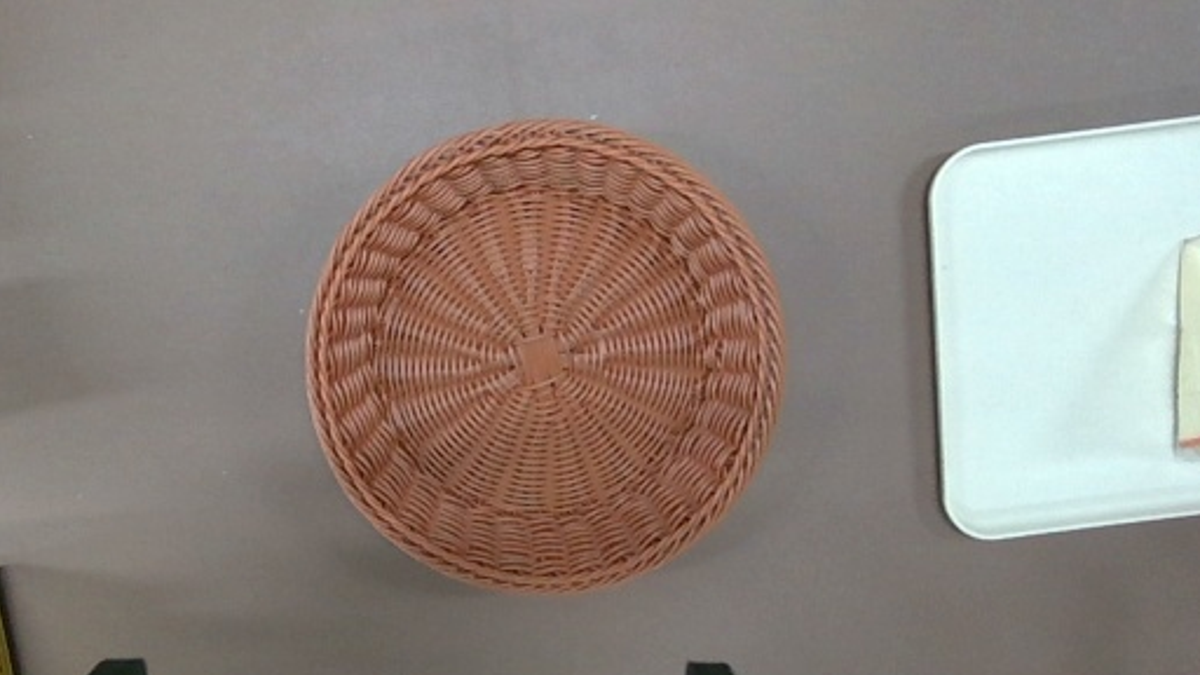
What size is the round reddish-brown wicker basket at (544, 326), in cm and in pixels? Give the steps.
Actual size ~ 28.9 cm
Edge pixels: (308, 356), (783, 356)
Apparent size = 783 - 308 = 475 px
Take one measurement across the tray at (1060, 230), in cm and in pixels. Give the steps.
Actual size ~ 26.6 cm
Edge pixels: (1080, 131), (1097, 524)
Apparent size = sqrt((1097 - 1080)**2 + (524 - 131)**2) = 393 px
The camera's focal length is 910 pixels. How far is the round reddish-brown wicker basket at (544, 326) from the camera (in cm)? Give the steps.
Depth = focal length * actual size / apparent size = 910 * 28.9 / 475 = 55.4 cm
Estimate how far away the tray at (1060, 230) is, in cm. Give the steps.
Depth = focal length * actual size / apparent size = 910 * 26.6 / 393 = 61.6 cm
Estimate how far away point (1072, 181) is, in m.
0.585
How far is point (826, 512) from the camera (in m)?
0.625
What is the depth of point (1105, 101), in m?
0.579
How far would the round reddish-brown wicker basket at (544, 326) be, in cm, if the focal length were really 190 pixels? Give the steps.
Depth = focal length * actual size / apparent size = 190 * 28.9 / 475 = 11.6 cm
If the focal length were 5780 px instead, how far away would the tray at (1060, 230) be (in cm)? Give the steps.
Depth = focal length * actual size / apparent size = 5780 * 26.6 / 393 = 391.2 cm
